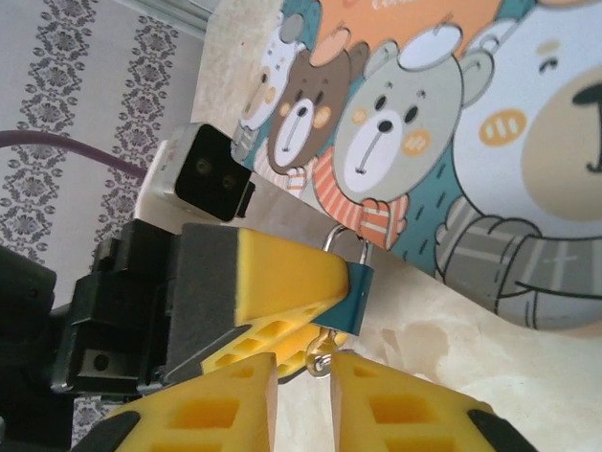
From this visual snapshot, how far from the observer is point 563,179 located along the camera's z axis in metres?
0.06

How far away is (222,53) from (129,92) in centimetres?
21.9

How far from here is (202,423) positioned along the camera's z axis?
0.07 metres

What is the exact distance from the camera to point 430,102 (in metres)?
0.09

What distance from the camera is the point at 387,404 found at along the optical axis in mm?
71

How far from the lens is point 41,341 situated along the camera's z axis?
19.1 centimetres

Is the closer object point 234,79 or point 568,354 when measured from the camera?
point 568,354

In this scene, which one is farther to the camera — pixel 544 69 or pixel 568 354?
pixel 568 354

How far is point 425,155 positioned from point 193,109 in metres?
0.60

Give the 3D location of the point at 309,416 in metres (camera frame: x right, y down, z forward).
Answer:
(0.005, 0.118, 0.232)

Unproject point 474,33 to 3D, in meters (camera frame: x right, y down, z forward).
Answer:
(0.039, -0.043, 0.083)

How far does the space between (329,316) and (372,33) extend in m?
0.09

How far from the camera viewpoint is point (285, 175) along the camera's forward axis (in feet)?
0.45

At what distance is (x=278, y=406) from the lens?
0.26m

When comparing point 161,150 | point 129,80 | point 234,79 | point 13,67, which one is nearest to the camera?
point 161,150

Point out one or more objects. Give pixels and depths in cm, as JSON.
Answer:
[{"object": "key", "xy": [321, 357], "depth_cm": 13.7}, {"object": "padlock", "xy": [354, 296], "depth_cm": 12.8}]

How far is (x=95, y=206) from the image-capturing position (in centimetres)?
62.6

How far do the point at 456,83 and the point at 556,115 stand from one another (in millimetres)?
24
